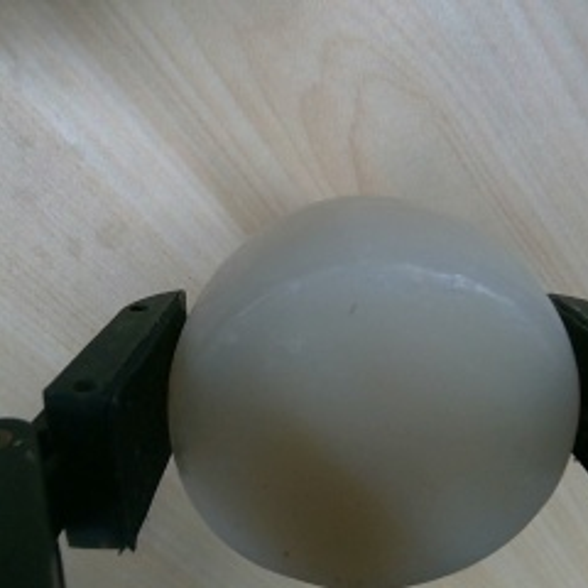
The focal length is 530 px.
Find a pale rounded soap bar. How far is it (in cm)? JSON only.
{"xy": [373, 376], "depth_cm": 7.5}
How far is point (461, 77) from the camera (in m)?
0.140
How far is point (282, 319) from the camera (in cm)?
7.2
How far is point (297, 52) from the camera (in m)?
0.134
